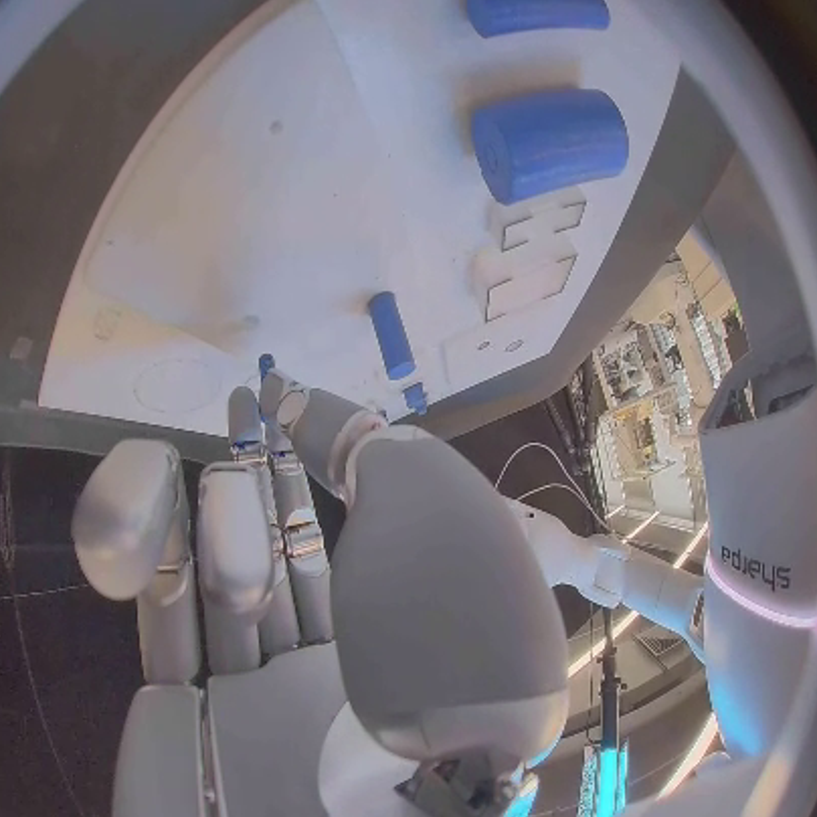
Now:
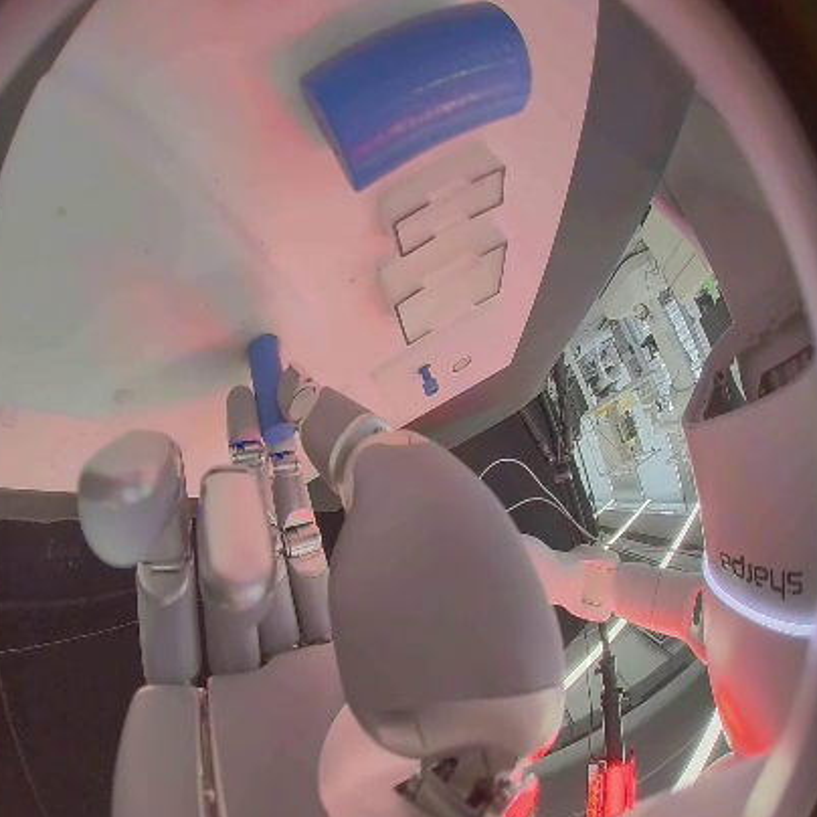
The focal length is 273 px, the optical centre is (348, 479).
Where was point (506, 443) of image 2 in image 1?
[531, 429]
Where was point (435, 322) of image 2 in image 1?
[511, 308]
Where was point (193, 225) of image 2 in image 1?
[368, 185]
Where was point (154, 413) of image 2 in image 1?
[265, 344]
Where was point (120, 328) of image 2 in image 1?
[272, 254]
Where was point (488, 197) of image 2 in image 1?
[570, 219]
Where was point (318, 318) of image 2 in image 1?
[423, 286]
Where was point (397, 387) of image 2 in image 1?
[458, 357]
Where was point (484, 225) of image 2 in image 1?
[563, 239]
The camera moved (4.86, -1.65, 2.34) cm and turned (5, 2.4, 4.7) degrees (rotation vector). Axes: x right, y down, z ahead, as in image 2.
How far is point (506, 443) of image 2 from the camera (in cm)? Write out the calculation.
Same point in image 1: (531, 429)
Lens distortion: too large to triangulate
Estimated depth ≈ 70.5 cm
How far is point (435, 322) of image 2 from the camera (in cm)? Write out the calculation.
Same point in image 1: (511, 308)
Lens distortion: too large to triangulate
Estimated depth ≈ 15.0 cm
